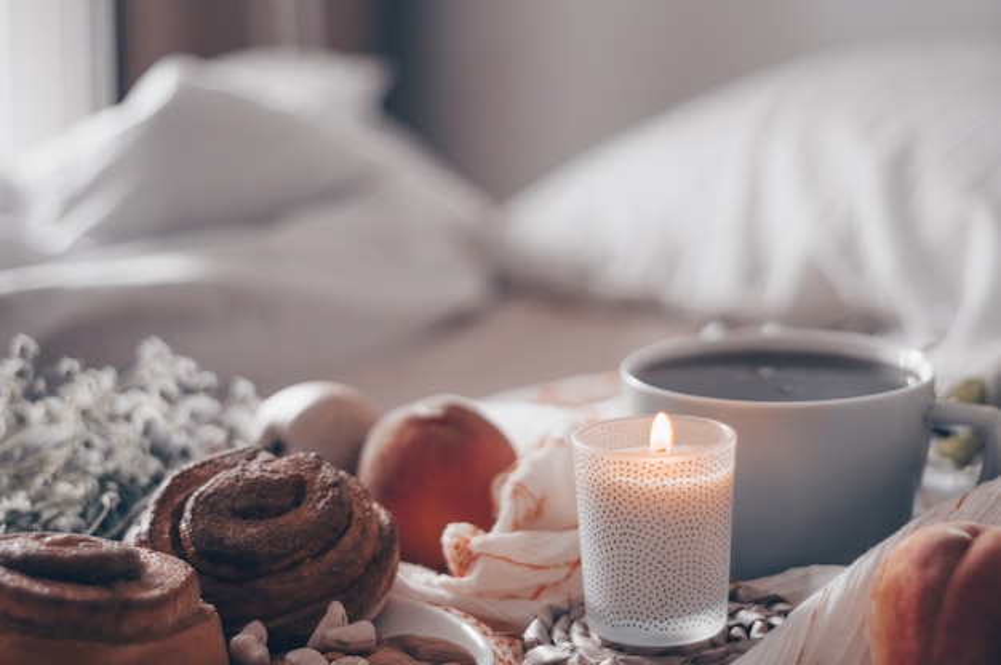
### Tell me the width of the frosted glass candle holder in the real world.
Approximately 4.9 centimetres

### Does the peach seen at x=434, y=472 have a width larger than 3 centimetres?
Yes

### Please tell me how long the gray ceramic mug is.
Approximately 13.6 centimetres

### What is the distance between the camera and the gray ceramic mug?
Approximately 60.4 centimetres

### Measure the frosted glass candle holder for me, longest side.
Approximately 7.4 centimetres

